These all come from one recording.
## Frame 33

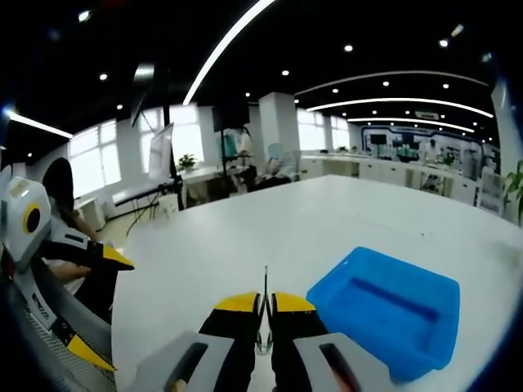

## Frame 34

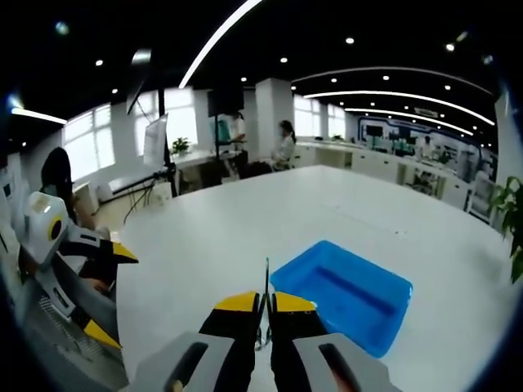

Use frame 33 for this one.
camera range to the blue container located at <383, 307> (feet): 0.5
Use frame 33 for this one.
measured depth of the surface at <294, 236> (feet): 1.2
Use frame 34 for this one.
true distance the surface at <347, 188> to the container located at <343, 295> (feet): 1.8
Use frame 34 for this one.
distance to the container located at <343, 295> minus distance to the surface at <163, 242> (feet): -0.5
